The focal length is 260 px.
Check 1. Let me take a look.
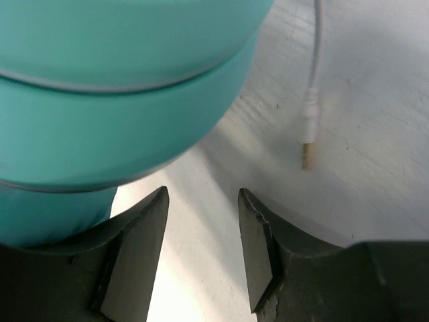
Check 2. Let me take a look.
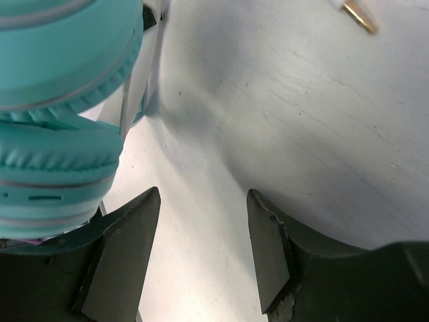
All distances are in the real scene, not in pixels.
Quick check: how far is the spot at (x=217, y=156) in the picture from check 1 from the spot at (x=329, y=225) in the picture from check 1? 7.5cm
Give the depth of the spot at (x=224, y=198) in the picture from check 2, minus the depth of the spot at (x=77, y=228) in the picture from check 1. 8.0cm
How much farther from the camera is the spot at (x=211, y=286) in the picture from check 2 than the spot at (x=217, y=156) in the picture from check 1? 4.3cm
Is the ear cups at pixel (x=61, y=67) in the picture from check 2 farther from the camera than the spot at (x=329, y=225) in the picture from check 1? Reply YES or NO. NO
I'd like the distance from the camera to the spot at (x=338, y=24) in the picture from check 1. 10.3cm
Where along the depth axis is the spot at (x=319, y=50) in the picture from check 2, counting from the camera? 10.5cm
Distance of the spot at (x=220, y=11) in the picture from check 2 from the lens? 15.4cm
